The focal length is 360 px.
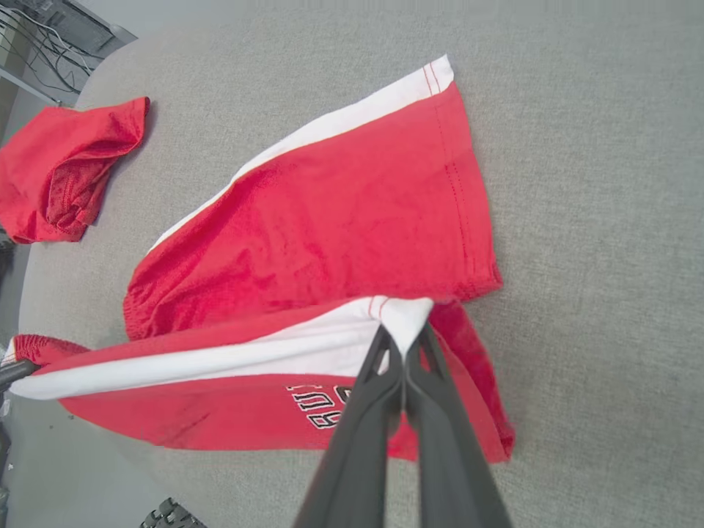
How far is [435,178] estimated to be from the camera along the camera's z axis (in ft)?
0.715

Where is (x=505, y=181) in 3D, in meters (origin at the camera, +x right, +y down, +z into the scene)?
(0.088, -0.047, 0.200)

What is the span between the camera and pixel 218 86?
1.157 feet

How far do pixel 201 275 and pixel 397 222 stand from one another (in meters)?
0.161

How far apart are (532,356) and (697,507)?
8.9cm

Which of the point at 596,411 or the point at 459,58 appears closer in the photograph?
the point at 596,411

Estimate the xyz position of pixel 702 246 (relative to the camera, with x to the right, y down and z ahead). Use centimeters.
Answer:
(16.5, -0.8, 14.9)

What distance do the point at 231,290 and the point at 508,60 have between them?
25.1 centimetres

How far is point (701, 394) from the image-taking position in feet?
0.451

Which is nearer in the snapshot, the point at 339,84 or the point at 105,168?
the point at 339,84

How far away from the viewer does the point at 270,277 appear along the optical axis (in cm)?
26.4

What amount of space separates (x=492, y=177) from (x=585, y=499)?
6.65 inches

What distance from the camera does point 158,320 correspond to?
12.08 inches

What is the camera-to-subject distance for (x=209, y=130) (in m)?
0.338

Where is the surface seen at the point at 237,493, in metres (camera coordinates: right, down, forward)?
(-0.078, 0.157, 0.255)

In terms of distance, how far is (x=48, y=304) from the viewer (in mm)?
419

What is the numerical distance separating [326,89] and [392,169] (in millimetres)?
100

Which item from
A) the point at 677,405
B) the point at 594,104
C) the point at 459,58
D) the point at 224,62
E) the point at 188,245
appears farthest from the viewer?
the point at 224,62

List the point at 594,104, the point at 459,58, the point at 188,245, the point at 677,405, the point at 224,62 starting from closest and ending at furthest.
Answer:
the point at 677,405, the point at 594,104, the point at 459,58, the point at 188,245, the point at 224,62

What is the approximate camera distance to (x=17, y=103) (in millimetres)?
1777

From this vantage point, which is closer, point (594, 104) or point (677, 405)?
point (677, 405)

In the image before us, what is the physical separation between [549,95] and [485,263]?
4.32 inches

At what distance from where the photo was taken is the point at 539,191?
189 millimetres
